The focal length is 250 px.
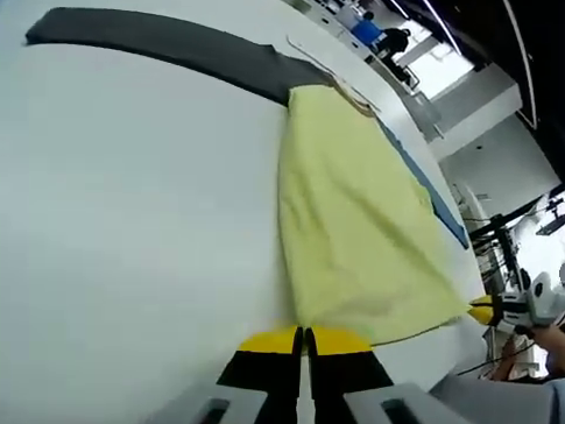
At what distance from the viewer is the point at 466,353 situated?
0.901 feet

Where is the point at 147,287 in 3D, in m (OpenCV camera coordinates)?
(-0.064, 0.034, 0.098)

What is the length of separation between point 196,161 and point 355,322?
15.5 cm

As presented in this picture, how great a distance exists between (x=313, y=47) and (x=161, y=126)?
1.652ft

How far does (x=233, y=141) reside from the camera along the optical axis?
177 mm

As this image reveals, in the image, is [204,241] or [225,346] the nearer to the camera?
[225,346]

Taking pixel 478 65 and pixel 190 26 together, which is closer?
pixel 190 26

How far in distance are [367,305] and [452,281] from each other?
296 mm

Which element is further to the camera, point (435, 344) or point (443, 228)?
point (443, 228)

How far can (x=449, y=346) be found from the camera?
24.2cm

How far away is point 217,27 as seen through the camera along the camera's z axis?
0.262 metres

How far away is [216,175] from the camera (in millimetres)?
153

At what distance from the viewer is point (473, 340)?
1.039ft

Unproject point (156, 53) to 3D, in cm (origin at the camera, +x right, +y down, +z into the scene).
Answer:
(-11.9, -14.7, 16.9)

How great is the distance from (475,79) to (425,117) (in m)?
2.160

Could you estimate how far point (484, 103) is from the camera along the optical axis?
269.7cm

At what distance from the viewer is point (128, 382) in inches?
2.75

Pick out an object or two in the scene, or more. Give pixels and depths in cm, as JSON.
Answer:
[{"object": "dark grey sleeve", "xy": [150, 37], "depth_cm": 17.4}, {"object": "garment", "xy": [354, 224], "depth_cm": 21.1}]
